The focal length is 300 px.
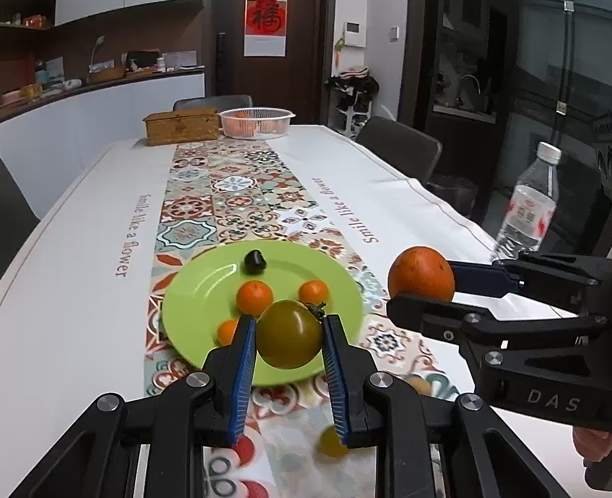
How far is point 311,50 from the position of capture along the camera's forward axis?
2.089 metres

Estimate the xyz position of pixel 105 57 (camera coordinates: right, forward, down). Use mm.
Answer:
(-1362, 1427, -1322)

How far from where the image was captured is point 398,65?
1.701 m

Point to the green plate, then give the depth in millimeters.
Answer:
(194,301), 318 millimeters

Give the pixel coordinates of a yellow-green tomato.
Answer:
(290, 334)

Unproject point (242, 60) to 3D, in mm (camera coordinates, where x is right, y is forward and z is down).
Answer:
(-470, 1976, -1457)

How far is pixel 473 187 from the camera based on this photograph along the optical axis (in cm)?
217.8

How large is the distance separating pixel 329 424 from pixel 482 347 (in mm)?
174

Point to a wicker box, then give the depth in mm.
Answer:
(182, 126), 886 mm

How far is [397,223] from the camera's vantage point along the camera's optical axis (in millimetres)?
525

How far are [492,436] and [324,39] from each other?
2.526 metres

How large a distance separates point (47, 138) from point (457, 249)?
1.753 meters

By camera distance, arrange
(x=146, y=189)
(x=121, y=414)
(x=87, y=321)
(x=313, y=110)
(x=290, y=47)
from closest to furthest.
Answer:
(x=121, y=414), (x=87, y=321), (x=146, y=189), (x=290, y=47), (x=313, y=110)

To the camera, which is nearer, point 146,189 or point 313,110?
point 146,189

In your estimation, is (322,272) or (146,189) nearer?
(322,272)

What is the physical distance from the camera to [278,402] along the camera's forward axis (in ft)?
0.790

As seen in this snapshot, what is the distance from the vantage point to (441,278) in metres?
0.143

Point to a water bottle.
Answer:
(529, 207)

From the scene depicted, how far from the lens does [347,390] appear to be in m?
0.079

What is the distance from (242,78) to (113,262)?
2165 mm

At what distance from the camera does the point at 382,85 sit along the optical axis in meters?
1.931
